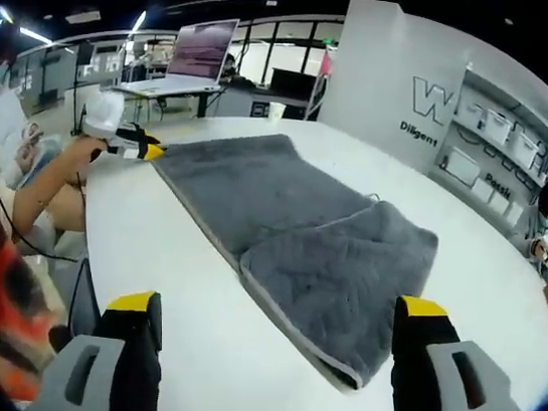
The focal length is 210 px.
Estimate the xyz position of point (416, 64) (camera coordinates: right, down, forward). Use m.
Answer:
(1.756, -1.706, 1.735)

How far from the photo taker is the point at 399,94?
205.7 centimetres

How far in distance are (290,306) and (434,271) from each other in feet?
0.93

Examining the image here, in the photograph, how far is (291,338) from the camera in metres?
0.17

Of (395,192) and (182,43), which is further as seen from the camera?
(182,43)

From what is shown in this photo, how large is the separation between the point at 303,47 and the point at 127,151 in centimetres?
423.8

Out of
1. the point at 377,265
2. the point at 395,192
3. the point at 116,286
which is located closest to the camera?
the point at 116,286

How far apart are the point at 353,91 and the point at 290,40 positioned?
2.21m

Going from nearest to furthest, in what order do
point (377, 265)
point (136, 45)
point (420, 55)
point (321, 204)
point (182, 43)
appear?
point (377, 265) → point (321, 204) → point (182, 43) → point (420, 55) → point (136, 45)

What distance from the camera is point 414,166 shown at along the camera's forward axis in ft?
7.23

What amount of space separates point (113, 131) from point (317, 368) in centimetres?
42.4

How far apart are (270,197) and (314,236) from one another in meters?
0.10

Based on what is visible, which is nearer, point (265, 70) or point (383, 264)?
point (383, 264)

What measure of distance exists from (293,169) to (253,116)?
2072mm

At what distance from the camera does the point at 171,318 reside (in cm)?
15.6

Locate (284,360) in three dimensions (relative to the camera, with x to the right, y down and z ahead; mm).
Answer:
(9, 134, 149)

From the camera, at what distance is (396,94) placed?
207.8cm

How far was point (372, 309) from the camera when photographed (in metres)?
0.20

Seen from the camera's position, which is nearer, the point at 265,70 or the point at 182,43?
the point at 182,43

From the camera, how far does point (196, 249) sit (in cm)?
23.2

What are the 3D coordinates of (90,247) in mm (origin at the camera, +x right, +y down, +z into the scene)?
(-217, 52, 180)

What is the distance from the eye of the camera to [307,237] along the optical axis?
279 mm

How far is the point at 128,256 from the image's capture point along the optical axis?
0.632ft
